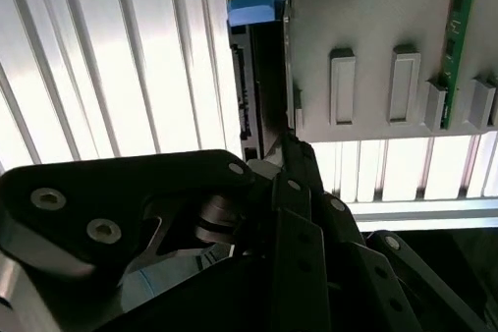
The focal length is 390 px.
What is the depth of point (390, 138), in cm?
32.8
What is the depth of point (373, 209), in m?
0.376
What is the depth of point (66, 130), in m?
0.343
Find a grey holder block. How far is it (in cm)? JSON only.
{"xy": [407, 59], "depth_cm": 28.2}
